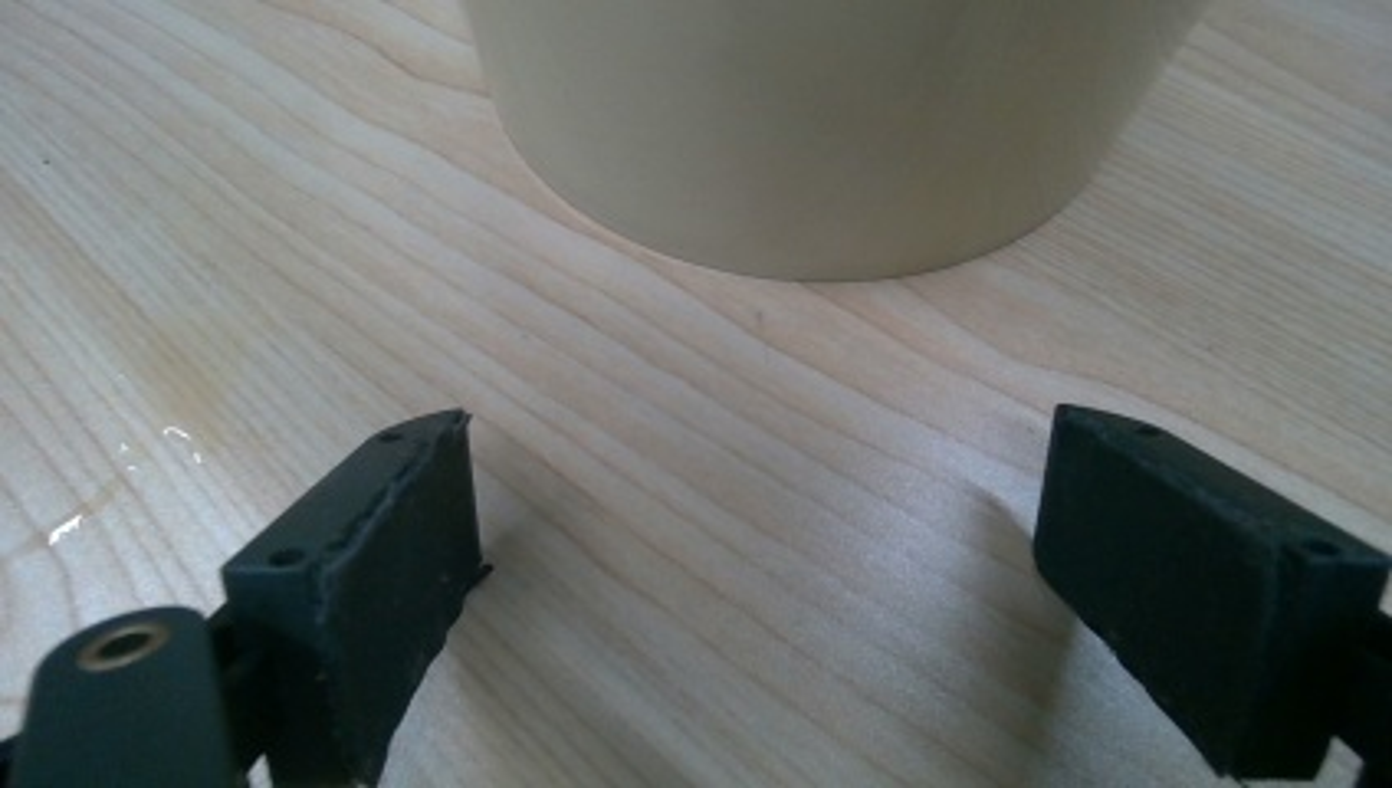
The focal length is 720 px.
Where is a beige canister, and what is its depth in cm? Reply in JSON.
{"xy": [796, 139], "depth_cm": 9.9}
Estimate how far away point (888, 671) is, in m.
0.093
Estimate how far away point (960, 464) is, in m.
0.107
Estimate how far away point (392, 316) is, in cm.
12.1
